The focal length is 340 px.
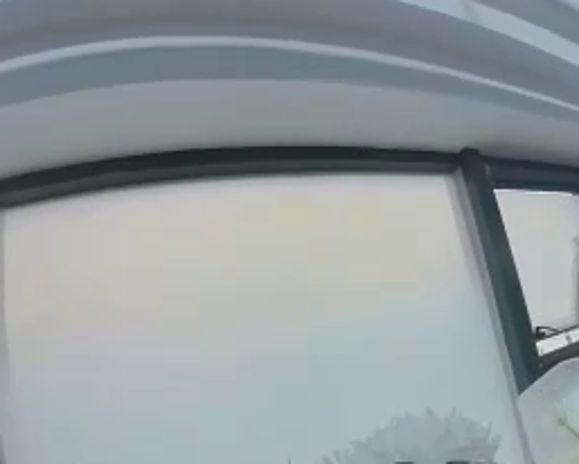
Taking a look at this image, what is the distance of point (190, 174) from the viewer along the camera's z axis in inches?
40.70

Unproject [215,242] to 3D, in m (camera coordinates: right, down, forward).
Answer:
(-0.204, 0.025, 0.988)

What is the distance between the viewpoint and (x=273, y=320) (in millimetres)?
932

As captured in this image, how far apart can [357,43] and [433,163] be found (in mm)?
511

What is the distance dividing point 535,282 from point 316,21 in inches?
47.82

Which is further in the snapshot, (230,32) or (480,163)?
(480,163)

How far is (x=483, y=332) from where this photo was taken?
97.8cm

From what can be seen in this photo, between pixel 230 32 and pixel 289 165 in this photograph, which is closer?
pixel 230 32

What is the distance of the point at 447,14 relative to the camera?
0.827m

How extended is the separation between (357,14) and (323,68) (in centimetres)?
17.1

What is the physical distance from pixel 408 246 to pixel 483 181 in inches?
16.38

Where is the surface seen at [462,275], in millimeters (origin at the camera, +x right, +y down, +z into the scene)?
(581, 139, 1047)

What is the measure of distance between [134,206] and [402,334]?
85.1cm

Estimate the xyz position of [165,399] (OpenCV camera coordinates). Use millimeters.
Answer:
(-338, 405, 838)

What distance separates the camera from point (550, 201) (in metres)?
1.267

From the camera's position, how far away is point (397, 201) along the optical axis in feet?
3.650

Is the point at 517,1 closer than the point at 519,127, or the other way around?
the point at 517,1

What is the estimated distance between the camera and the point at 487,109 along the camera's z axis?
98.9 cm

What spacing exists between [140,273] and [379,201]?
731 mm

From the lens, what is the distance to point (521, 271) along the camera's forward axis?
44.30 inches

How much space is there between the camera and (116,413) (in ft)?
2.676
